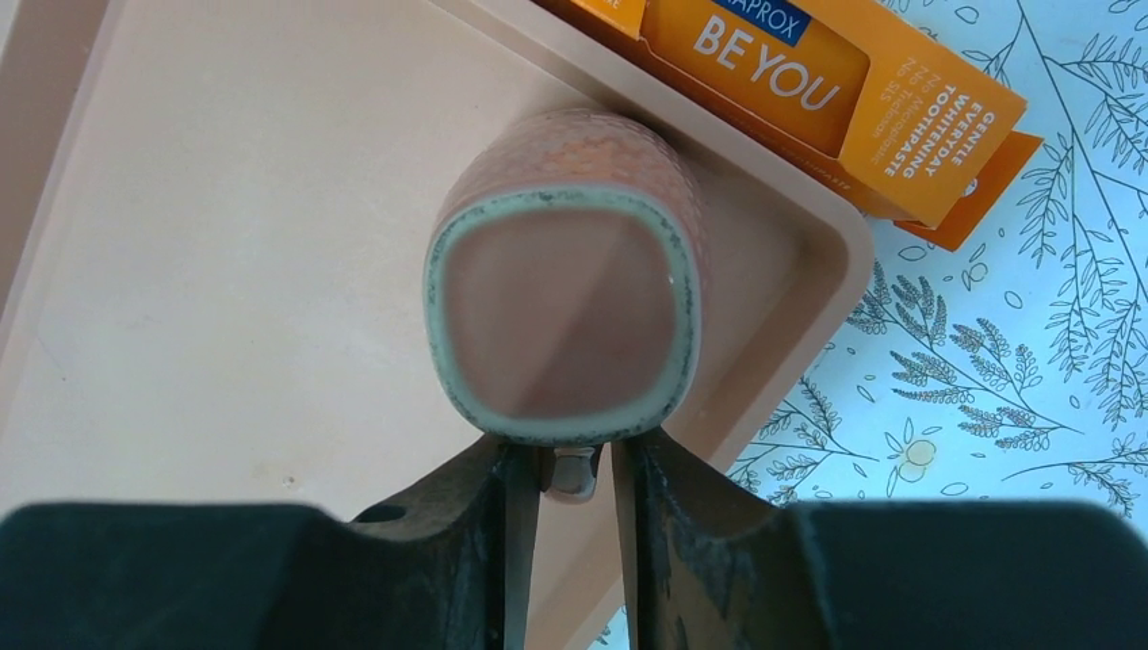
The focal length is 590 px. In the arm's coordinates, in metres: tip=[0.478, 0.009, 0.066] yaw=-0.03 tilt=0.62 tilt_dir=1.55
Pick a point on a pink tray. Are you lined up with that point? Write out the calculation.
Pink tray: at (203, 271)
Spot straight below the gripper: (576, 403)
Error right in the picture ≈ -0.118 m
Error up in the picture ≈ 0.027 m
Picture right, in the arm's axes = (cos(yaw), sin(yaw)) = (cos(-0.03), sin(-0.03)) = (1.000, -0.030)
Picture up, in the arm's axes = (-sin(yaw), cos(yaw)) = (0.030, 1.000)
Move = error right * picture right + error up * picture up = -0.118 * (1.000, -0.030) + 0.027 * (0.030, 1.000) = (-0.117, 0.031) m
Target = tip + move = (0.478, 0.009) + (-0.117, 0.031) = (0.361, 0.040) m
Distance to move = sqrt((-0.117)^2 + 0.031^2) = 0.121 m
Lined up (within 0.02 m)? 0.121 >= 0.02, so no
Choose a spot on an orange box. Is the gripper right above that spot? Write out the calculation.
Orange box: at (799, 81)
Spot straight below the gripper: (576, 403)
Error right in the picture ≈ 0.060 m
Error up in the picture ≈ 0.080 m
Picture right, in the arm's axes = (cos(yaw), sin(yaw)) = (cos(-0.03), sin(-0.03)) = (1.000, -0.030)
Picture up, in the arm's axes = (-sin(yaw), cos(yaw)) = (0.030, 1.000)
Move = error right * picture right + error up * picture up = 0.060 * (1.000, -0.030) + 0.080 * (0.030, 1.000) = (0.062, 0.078) m
Target = tip + move = (0.478, 0.009) + (0.062, 0.078) = (0.540, 0.087) m
Distance to move = sqrt(0.062^2 + 0.078^2) = 0.100 m
Lined up (within 0.02 m)? 0.100 >= 0.02, so no
